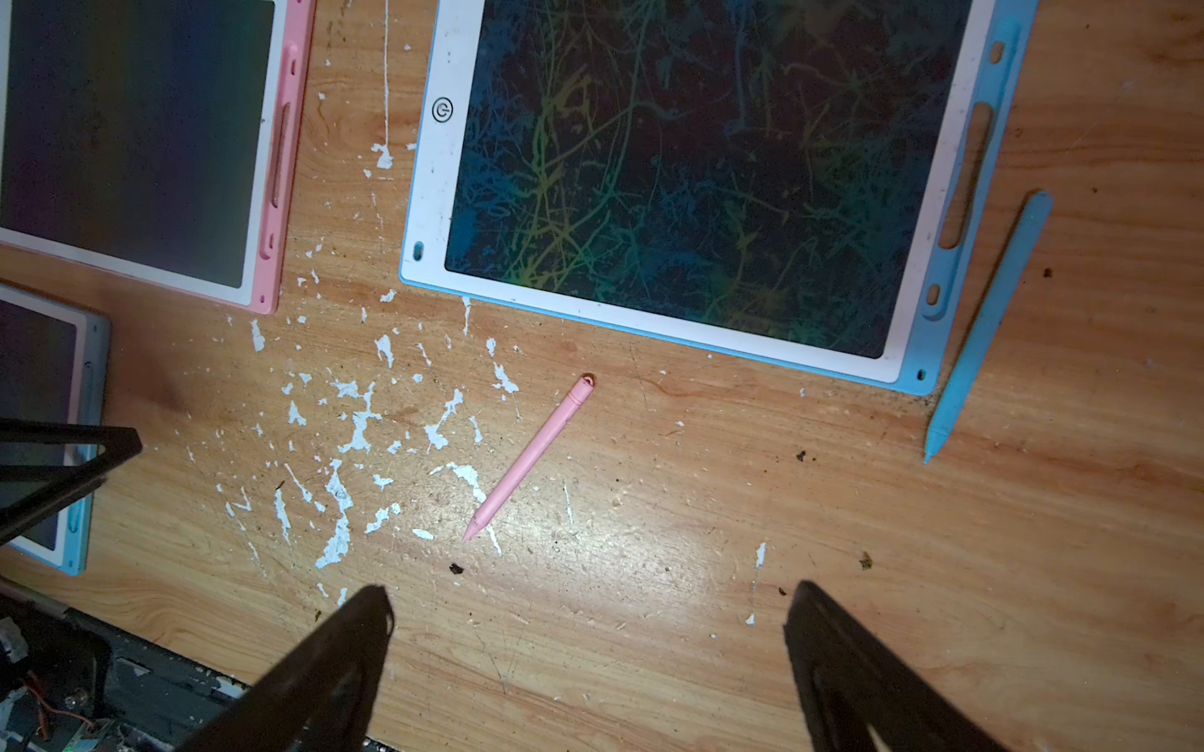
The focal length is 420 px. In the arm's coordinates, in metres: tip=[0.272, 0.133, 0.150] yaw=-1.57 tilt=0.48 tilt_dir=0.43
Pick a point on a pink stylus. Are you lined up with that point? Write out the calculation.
Pink stylus: at (583, 387)
Going straight down, the gripper lands at: (647, 463)
Error right in the picture ≈ -0.034 m
Error up in the picture ≈ 0.038 m
Picture right, in the arm's axes = (cos(yaw), sin(yaw)) = (cos(-1.57), sin(-1.57)) = (0.001, -1.000)
Picture up, in the arm's axes = (-sin(yaw), cos(yaw)) = (1.000, 0.001)
Move = error right × picture right + error up × picture up = -0.034 × (0.001, -1.000) + 0.038 × (1.000, 0.001) = (0.038, 0.034) m
Target = tip + move = (0.272, 0.133) + (0.038, 0.034) = (0.310, 0.167) m
Length of the move = √(0.038² + 0.034²) = 0.051 m
Lined up (within 0.02 m)? 0.051 ≥ 0.02, so no
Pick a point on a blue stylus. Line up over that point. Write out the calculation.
Blue stylus: at (1038, 205)
Going straight down, the gripper lands at: (647, 463)
Error right in the picture ≈ 0.170 m
Error up in the picture ≈ 0.116 m
Picture right, in the arm's axes = (cos(yaw), sin(yaw)) = (cos(-1.57), sin(-1.57)) = (0.001, -1.000)
Picture up, in the arm's axes = (-sin(yaw), cos(yaw)) = (1.000, 0.001)
Move = error right × picture right + error up × picture up = 0.170 × (0.001, -1.000) + 0.116 × (1.000, 0.001) = (0.116, -0.170) m
Target = tip + move = (0.272, 0.133) + (0.116, -0.170) = (0.388, -0.037) m
Length of the move = √(0.116² + (-0.170)²) = 0.206 m
Already lined up (within 0.02 m)? 0.206 ≥ 0.02, so no
